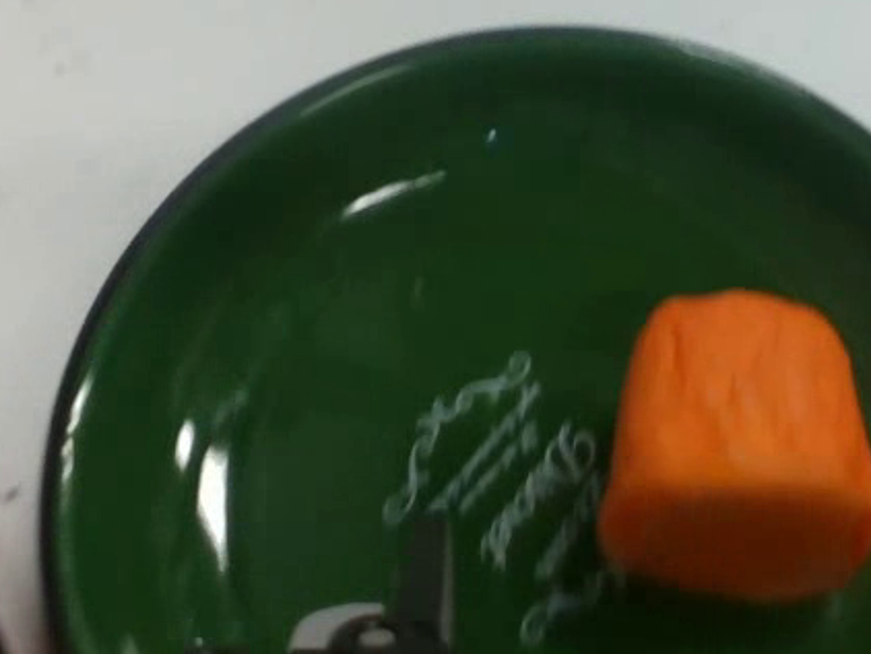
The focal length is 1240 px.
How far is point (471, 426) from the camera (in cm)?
30.6
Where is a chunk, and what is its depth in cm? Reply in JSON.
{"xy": [742, 444], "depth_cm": 24.0}
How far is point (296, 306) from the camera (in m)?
0.317
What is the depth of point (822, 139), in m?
0.307
